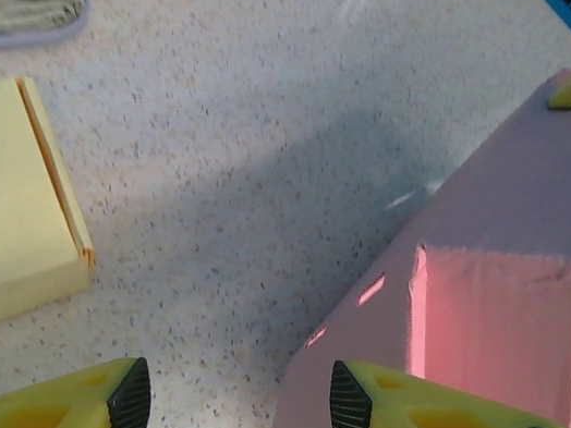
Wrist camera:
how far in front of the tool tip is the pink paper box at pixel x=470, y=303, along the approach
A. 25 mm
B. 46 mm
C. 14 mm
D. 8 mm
A.
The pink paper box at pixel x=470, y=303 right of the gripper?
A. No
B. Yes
B.
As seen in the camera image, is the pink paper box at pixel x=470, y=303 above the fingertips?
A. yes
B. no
A.
